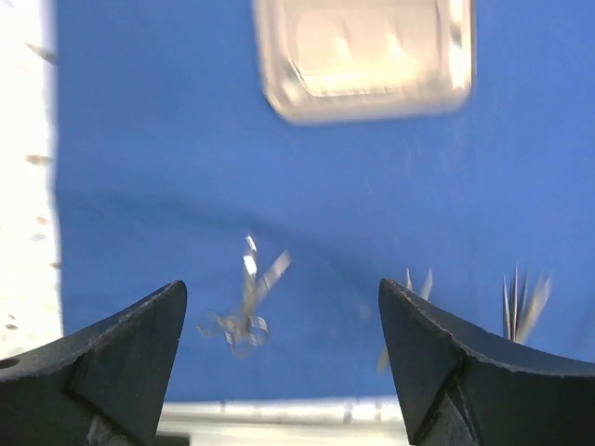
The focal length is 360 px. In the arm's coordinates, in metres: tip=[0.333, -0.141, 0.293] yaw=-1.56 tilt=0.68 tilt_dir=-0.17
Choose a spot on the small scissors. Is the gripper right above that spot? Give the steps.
Small scissors: pixel (244, 330)
Spot straight below the gripper: (258, 206)
Gap right in the image ≈ -0.019 m
Gap up in the image ≈ -0.151 m
Image right, in the arm's axes = (cos(yaw), sin(yaw)) = (cos(-1.56), sin(-1.56)) = (0.011, -1.000)
Image up, in the arm's axes = (-sin(yaw), cos(yaw)) = (1.000, 0.011)
Move = gap right × image right + gap up × image up = -0.019 × (0.011, -1.000) + (-0.151) × (1.000, 0.011) = (-0.151, 0.017) m
New position = tip + move = (0.333, -0.141) + (-0.151, 0.017) = (0.182, -0.124) m
Length of the move = √((-0.151)² + 0.017²) = 0.152 m
Lined up (within 0.02 m)? 0.152 ≥ 0.02, so no
